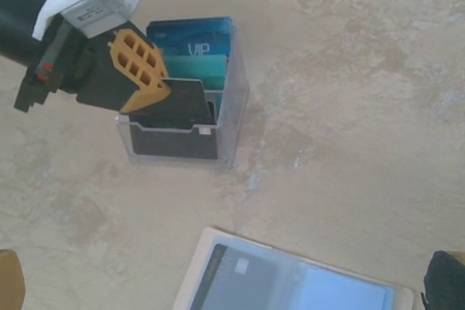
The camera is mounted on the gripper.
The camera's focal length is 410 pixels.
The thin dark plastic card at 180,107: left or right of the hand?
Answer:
left
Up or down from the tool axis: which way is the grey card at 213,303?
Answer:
down
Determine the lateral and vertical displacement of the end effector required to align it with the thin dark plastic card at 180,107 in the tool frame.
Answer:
4.0 centimetres to the left, then 7.6 centimetres down
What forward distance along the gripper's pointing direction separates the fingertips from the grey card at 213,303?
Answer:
14.2 centimetres
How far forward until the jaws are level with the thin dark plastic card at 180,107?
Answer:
25.5 centimetres
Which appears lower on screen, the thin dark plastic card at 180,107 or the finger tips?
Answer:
the finger tips
